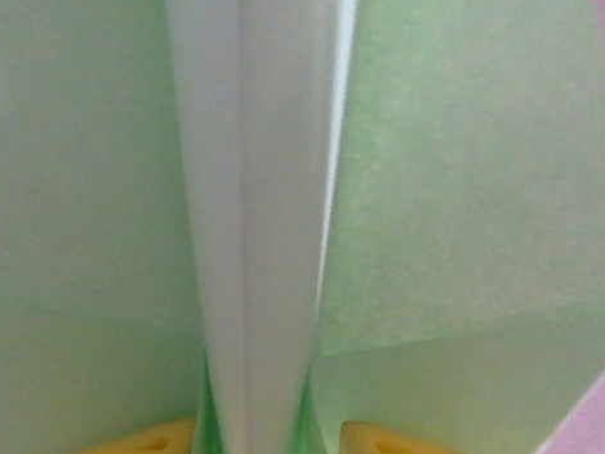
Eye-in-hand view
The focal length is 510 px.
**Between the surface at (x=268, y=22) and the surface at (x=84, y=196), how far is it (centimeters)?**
about 4.4 cm

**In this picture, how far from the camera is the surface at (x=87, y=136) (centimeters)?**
about 8.8 cm

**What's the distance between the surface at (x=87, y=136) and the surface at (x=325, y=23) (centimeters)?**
about 4.5 cm

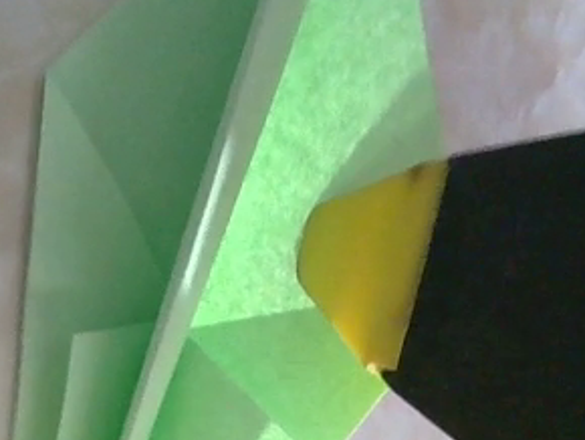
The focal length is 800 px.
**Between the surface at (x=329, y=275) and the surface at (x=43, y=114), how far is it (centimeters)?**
about 5.8 cm

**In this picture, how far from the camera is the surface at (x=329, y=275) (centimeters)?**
about 14.4 cm

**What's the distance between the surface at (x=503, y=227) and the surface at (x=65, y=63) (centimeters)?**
about 7.6 cm

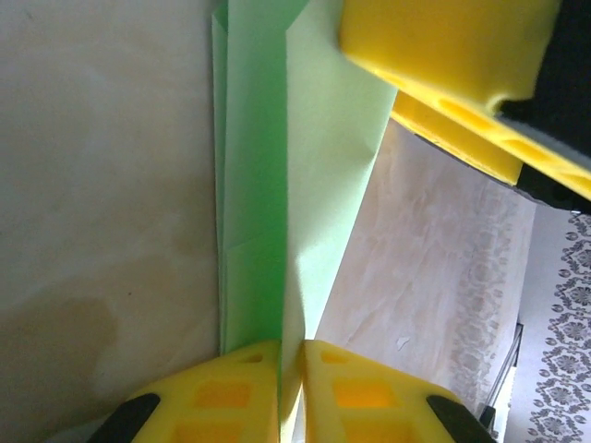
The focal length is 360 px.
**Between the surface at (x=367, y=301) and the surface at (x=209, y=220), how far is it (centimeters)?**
about 8.5 cm

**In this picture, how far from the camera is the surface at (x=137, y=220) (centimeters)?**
about 6.5 cm

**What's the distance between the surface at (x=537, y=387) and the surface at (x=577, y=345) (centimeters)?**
about 10.3 cm

